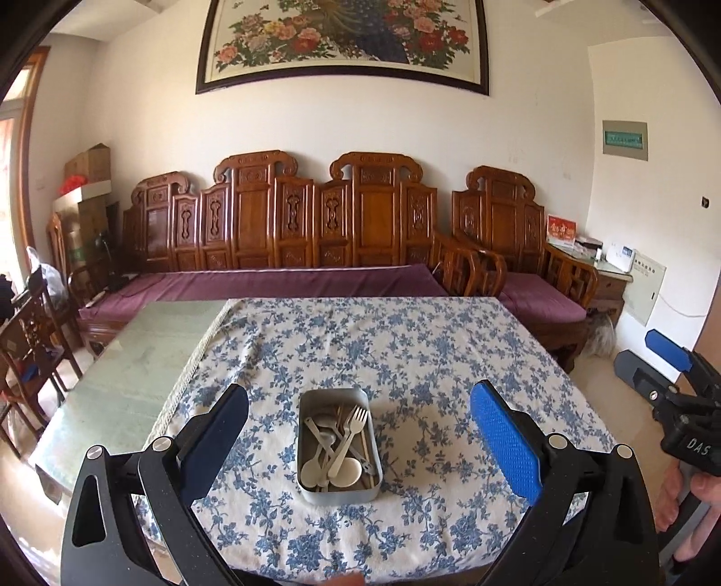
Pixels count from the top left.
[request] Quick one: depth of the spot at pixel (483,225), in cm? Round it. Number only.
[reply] 152
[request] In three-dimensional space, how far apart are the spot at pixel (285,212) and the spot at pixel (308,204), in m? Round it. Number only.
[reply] 0.13
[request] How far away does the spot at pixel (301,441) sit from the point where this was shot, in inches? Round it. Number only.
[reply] 16
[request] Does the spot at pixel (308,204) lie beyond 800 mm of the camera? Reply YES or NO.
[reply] YES.
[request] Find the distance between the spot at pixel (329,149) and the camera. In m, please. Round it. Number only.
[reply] 1.39
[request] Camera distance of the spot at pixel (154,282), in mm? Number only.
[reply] 1316
